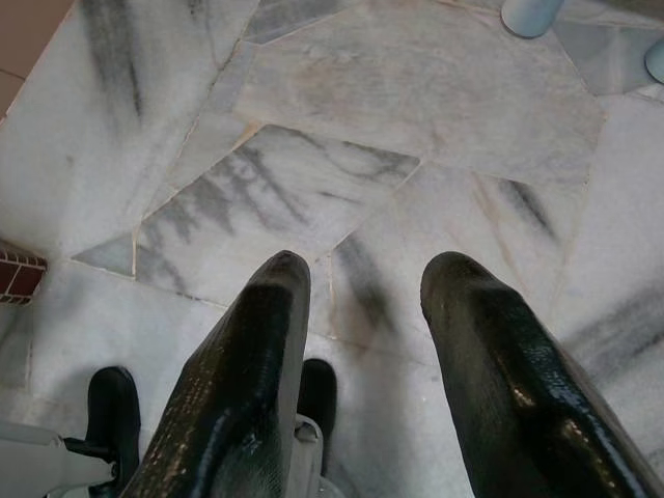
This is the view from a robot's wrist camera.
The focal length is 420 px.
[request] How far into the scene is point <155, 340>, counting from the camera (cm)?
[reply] Approx. 63.7cm.
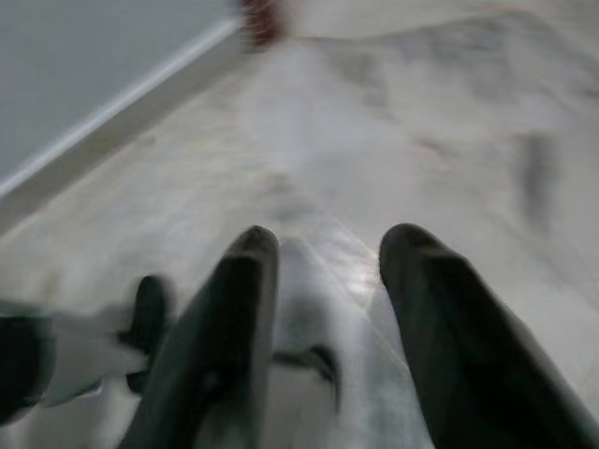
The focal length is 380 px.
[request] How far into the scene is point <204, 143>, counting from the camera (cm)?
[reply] Approx. 69.9cm.
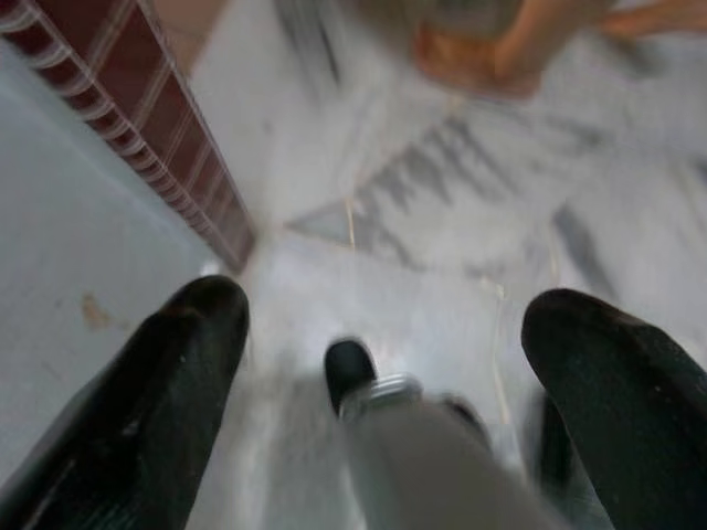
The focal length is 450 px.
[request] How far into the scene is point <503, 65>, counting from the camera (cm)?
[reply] Approx. 70.7cm.
